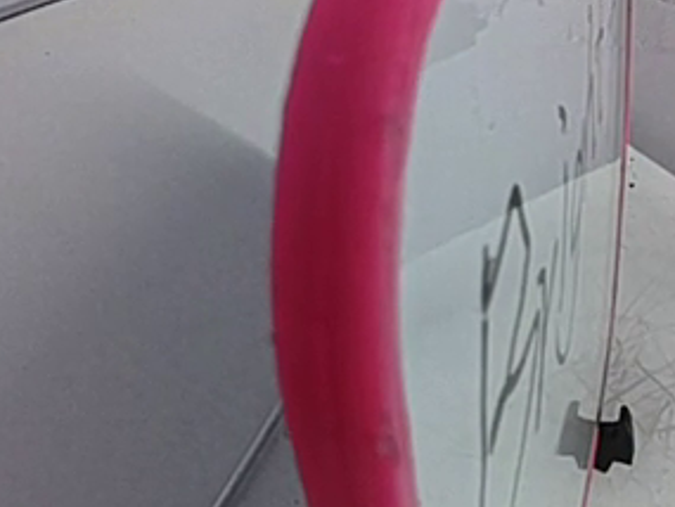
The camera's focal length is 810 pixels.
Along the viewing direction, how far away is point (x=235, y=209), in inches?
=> 17.6 inches
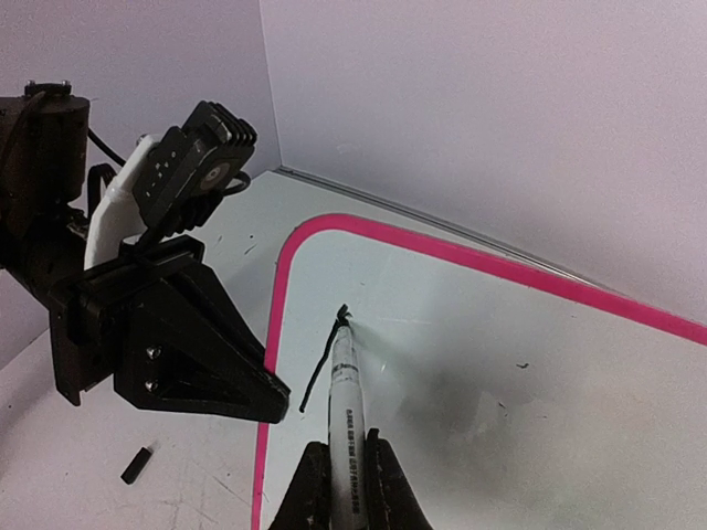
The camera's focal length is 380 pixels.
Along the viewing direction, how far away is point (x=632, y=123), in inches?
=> 13.1 inches
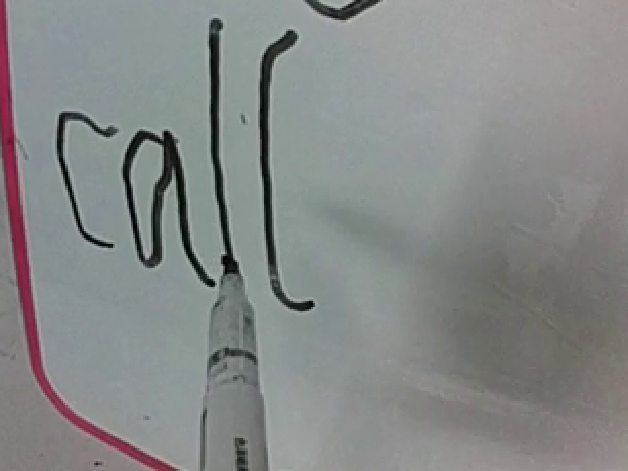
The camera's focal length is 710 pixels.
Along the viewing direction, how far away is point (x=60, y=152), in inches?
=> 7.8 inches
